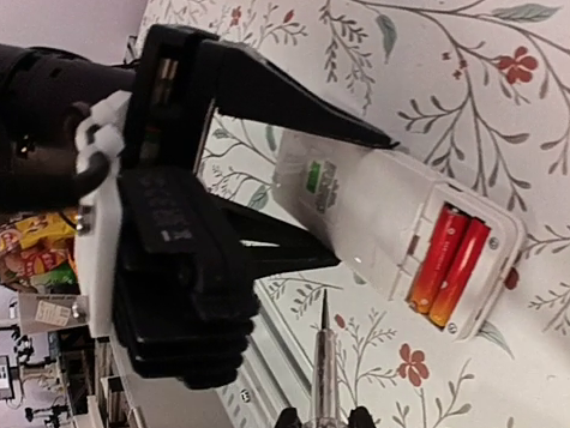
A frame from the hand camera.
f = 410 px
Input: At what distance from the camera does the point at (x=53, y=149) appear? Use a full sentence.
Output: The distance from the camera to the point at (x=53, y=149) is 13.4 centimetres.
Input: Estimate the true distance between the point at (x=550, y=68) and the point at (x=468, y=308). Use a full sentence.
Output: A straight line from the point at (x=550, y=68) to the point at (x=468, y=308) would be 9.1 centimetres long.
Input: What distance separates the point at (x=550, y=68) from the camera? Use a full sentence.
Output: The point at (x=550, y=68) appears at a camera distance of 11.6 centimetres.
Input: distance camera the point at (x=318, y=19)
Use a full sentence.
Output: The point at (x=318, y=19) has a depth from the camera of 22.1 centimetres.
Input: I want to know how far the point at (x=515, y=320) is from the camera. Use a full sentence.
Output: The distance from the camera to the point at (x=515, y=320) is 12.8 centimetres.
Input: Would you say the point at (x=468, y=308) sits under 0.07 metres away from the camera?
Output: No
